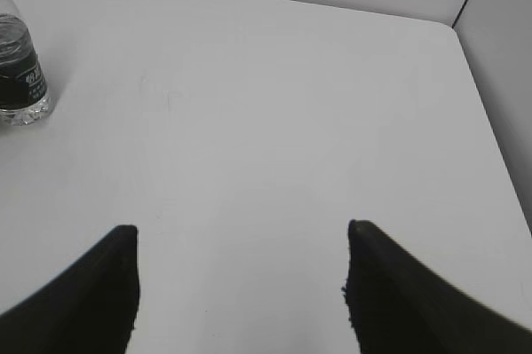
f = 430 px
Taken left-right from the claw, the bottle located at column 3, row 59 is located 22 cm left.
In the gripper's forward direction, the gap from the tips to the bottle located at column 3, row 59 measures 31 cm.
